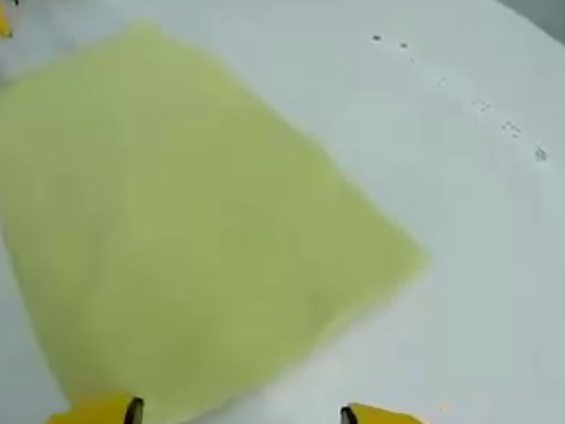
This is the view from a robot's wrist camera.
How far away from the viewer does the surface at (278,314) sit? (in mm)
about 187 mm
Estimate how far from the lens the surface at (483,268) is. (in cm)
about 22.9 cm
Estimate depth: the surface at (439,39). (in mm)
about 442 mm
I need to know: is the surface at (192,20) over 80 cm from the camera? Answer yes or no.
no
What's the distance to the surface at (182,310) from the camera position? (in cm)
about 18.5 cm
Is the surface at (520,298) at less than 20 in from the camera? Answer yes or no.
yes
